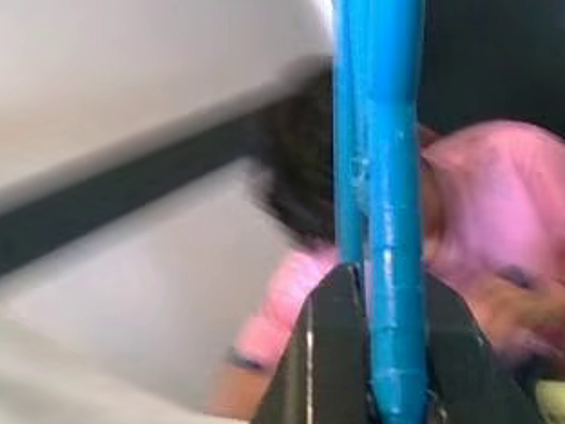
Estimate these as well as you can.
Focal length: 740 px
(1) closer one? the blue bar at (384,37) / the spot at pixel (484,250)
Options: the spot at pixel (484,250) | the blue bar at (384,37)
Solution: the blue bar at (384,37)
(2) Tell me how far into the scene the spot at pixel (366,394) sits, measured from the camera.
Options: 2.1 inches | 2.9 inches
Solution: 2.9 inches
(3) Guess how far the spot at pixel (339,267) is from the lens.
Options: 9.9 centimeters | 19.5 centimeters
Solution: 9.9 centimeters
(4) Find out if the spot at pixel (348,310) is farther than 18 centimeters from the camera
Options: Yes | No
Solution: No
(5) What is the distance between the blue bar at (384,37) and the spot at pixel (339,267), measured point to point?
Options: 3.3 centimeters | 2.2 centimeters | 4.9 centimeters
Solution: 3.3 centimeters
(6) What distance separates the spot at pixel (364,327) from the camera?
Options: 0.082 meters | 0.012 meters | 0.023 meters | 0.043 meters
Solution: 0.082 meters
